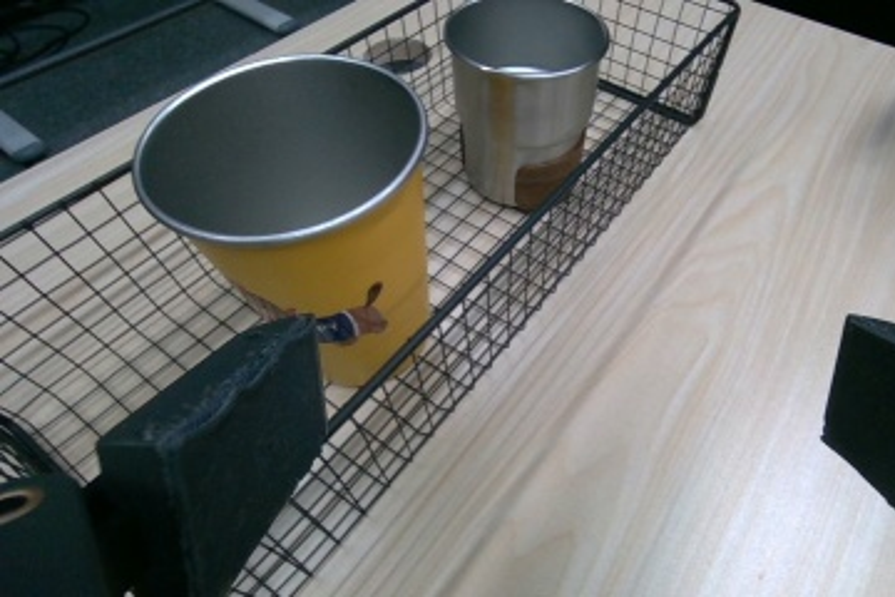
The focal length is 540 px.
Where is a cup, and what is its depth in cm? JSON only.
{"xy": [277, 167], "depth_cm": 20.8}
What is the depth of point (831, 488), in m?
0.216
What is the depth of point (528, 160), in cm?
27.0
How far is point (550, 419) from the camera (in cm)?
23.0
